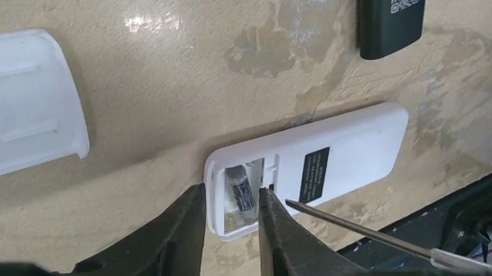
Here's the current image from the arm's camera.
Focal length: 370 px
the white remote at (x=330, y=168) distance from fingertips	7.8 centimeters
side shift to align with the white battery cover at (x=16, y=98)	Left by 7.0 centimeters
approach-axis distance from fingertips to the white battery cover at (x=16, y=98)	0.9 centimeters
